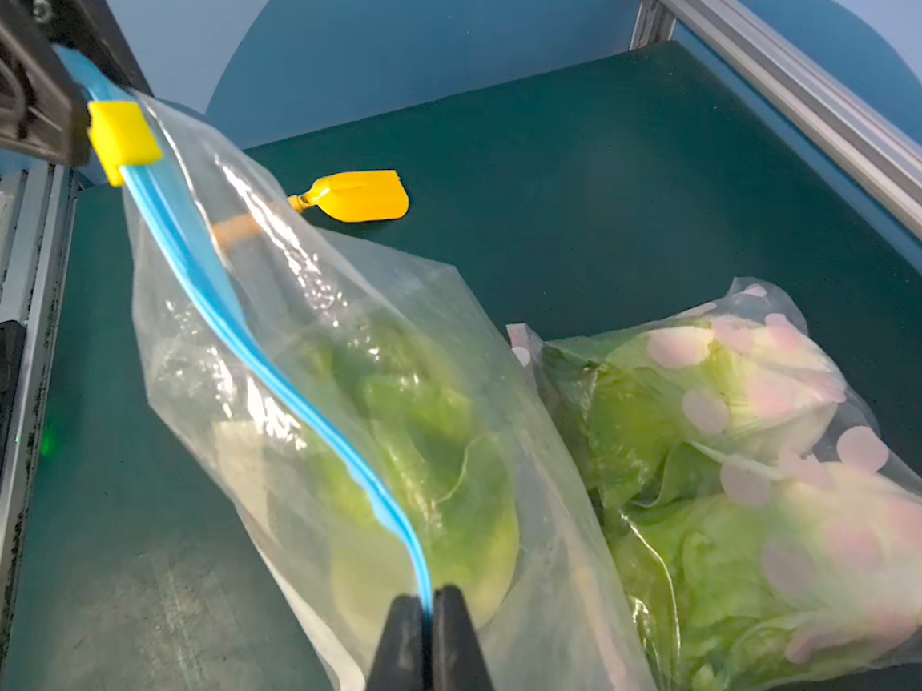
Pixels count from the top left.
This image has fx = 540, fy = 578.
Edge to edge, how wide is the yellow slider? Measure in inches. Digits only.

0.5

